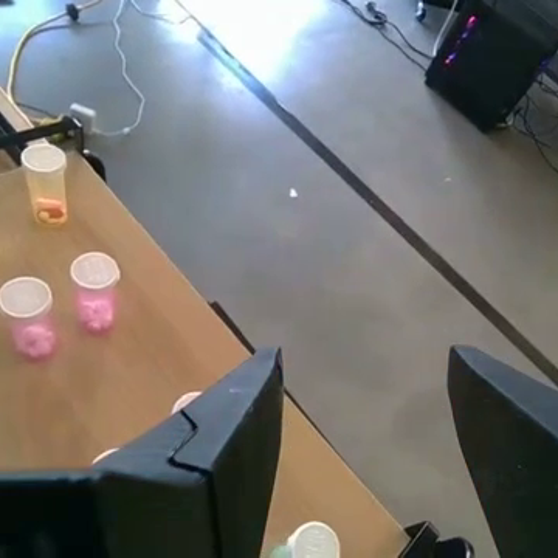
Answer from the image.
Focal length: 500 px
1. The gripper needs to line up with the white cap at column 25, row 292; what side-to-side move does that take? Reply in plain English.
18.0 cm left.
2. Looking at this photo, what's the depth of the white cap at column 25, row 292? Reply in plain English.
Close to 28.0 cm.
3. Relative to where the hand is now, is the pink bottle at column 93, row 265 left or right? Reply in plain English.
Left for the pink bottle at column 93, row 265.
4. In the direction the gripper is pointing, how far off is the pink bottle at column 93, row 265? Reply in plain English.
Something like 18.9 cm.
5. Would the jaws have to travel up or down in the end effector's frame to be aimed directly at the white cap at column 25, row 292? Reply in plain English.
It's down.
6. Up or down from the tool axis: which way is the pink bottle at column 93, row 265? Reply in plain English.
It's down.
